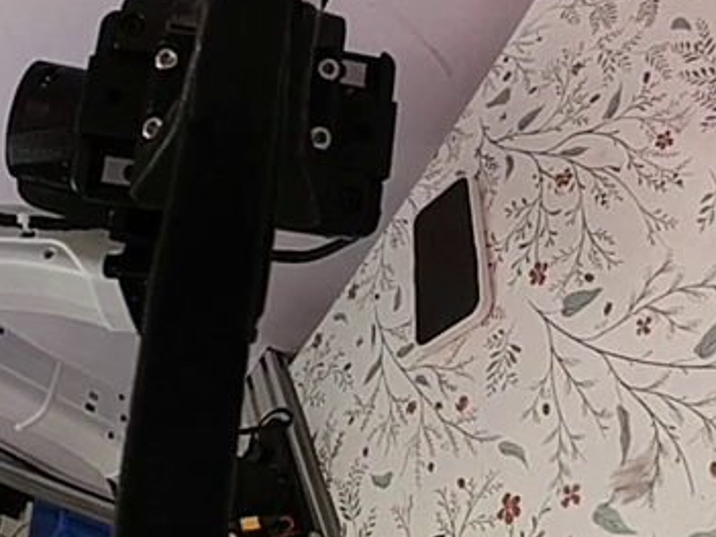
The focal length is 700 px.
Q1. How far away from the viewer does the spot at pixel [80, 313] sit?
A1. 0.344 m

Q2. Between the spot at pixel [3, 286] and the spot at pixel [276, 94], which is at greater depth?
A2. the spot at pixel [3, 286]

Q3. I want to know how far the spot at pixel [647, 223] is from the camera.
A3. 0.411 m

Q4. Tell me how far into the scene the spot at pixel [211, 37] sits, measured from the camera.
A4. 0.093 m

Q5. Say whether the spot at pixel [531, 229] sits closer to the lens than the spot at pixel [427, 127] does.
A5. yes

Q6. Give an estimate of the distance between the spot at pixel [276, 94] and the spot at pixel [3, 286].
A6. 0.309 m

Q7. Kindly provide the distance between the spot at pixel [427, 127] and the spot at pixel [80, 313].
A7. 0.485 m

